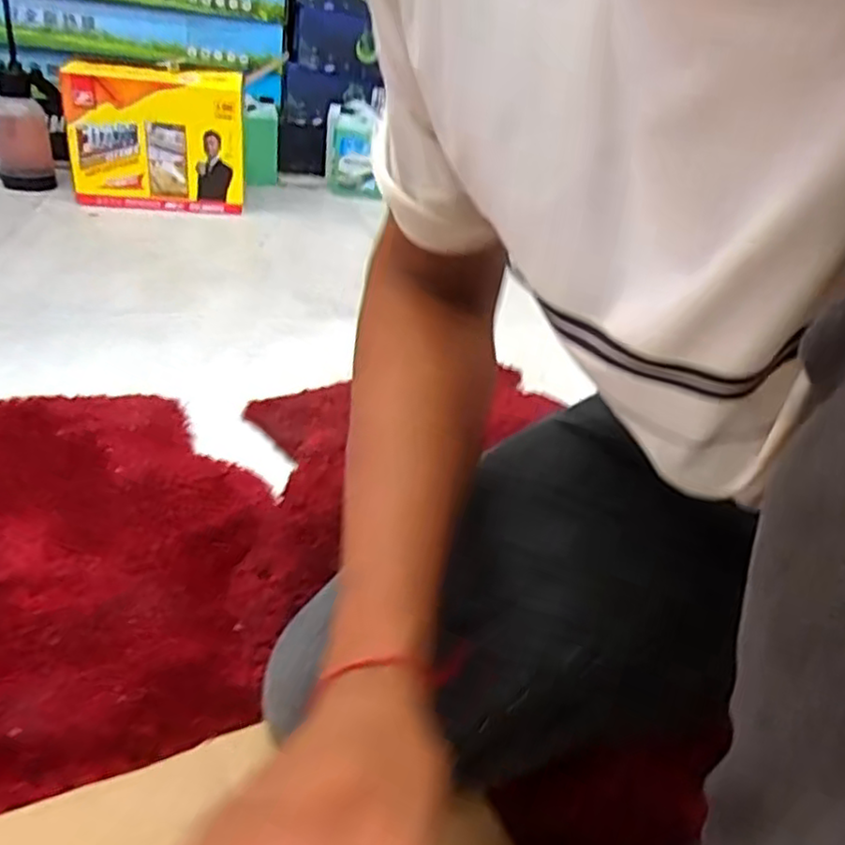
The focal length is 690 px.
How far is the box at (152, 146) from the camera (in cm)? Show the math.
Opposite edges: (66, 136), (243, 136)
Actual span ≈ 41.8 cm
Span in pixels = 243 − 66 = 177 px
Depth = focal length × actual span ÷ span in pixels = 690 × 41.8 ÷ 177 = 162.9 cm
